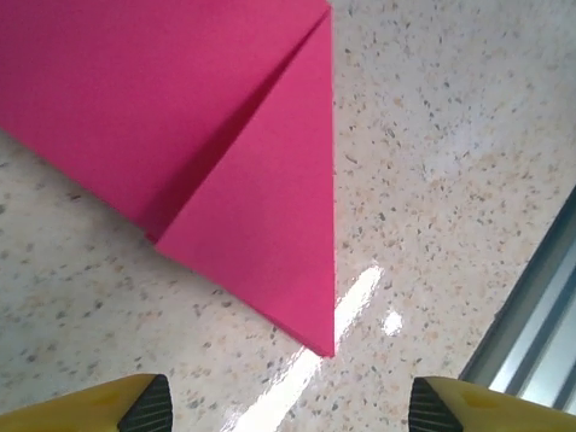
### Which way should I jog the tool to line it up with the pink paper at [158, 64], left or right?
Left.

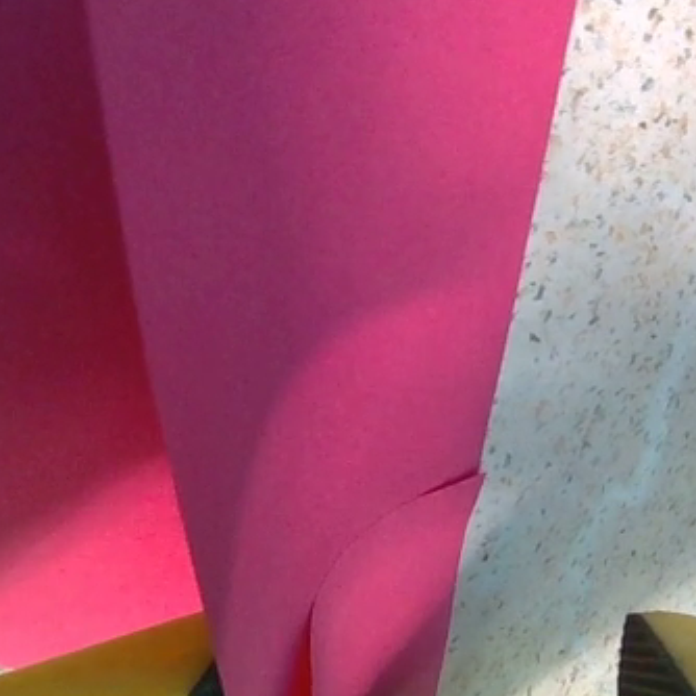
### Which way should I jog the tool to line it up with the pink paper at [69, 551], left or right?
Left.

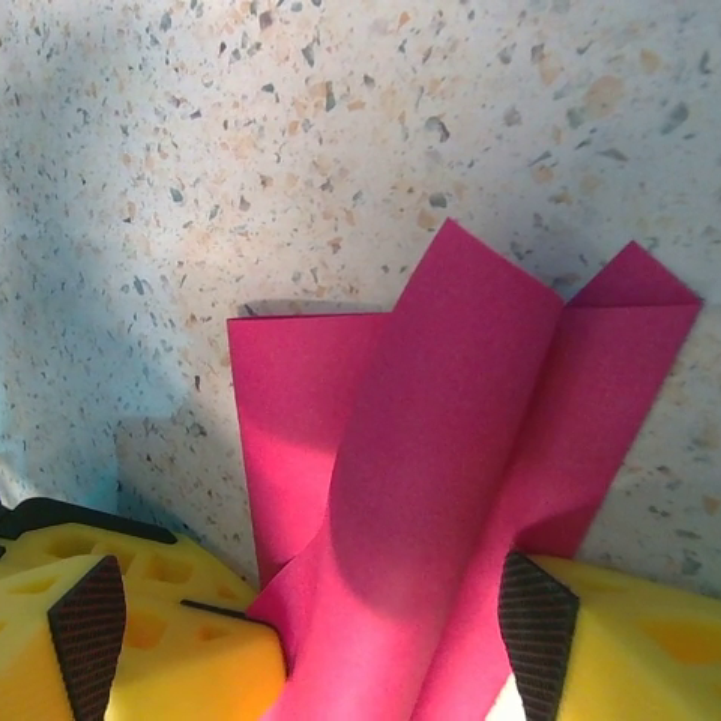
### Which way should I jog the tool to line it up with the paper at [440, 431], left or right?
Right.

